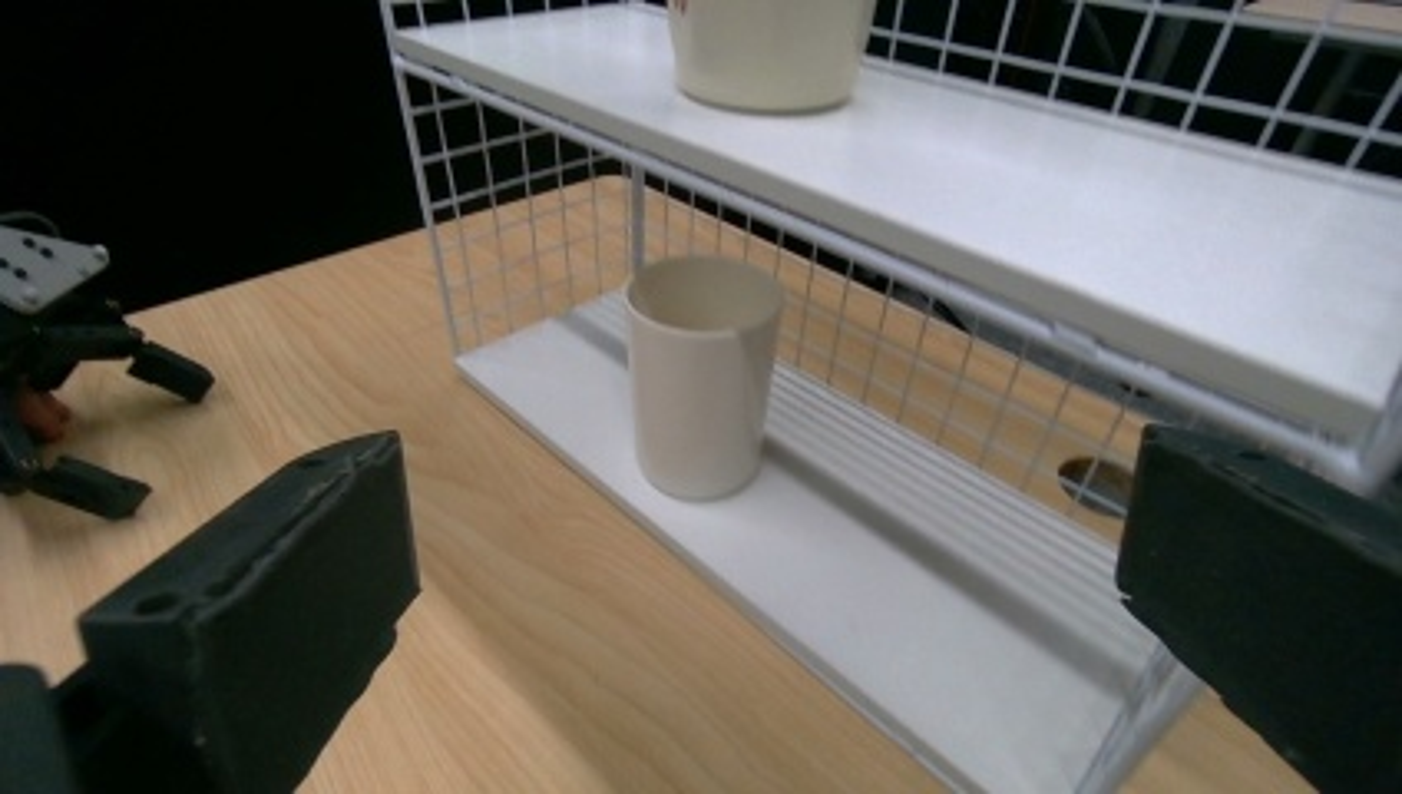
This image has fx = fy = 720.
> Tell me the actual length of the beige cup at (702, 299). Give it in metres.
Approx. 0.116 metres
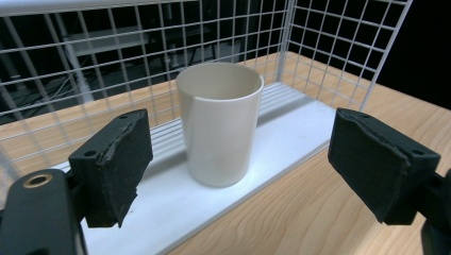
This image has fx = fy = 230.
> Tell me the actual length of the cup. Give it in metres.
Approx. 0.123 metres
